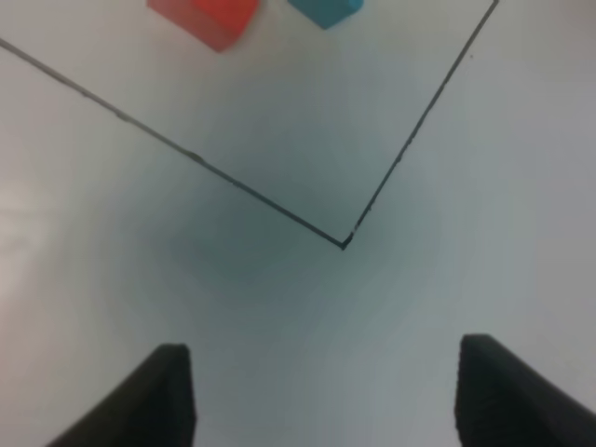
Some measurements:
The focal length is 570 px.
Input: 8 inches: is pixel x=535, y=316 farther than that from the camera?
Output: Yep
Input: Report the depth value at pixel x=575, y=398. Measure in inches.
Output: Roughly 15.1 inches
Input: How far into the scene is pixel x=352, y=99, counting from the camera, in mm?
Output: Roughly 306 millimetres
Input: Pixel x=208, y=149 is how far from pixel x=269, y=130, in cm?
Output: Roughly 3.3 centimetres
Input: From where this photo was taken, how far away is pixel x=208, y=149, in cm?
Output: Roughly 28.2 centimetres
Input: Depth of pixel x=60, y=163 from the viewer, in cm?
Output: Roughly 26.1 centimetres
